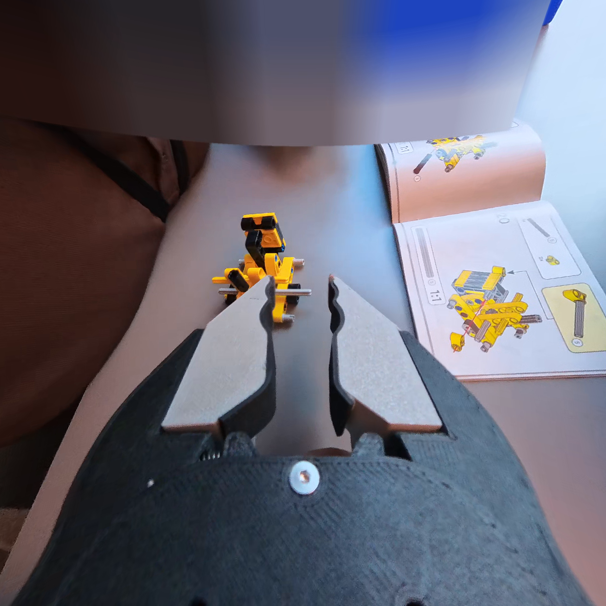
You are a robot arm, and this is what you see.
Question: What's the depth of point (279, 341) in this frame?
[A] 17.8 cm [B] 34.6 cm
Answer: A

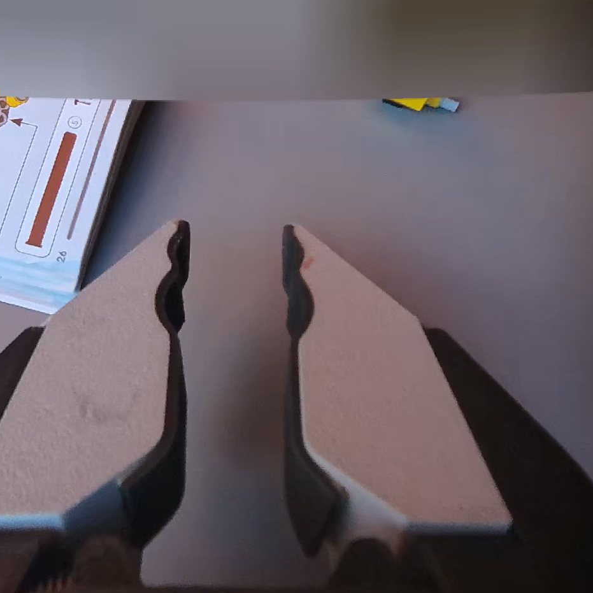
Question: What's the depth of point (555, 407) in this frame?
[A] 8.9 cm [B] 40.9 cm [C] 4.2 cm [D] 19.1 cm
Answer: D

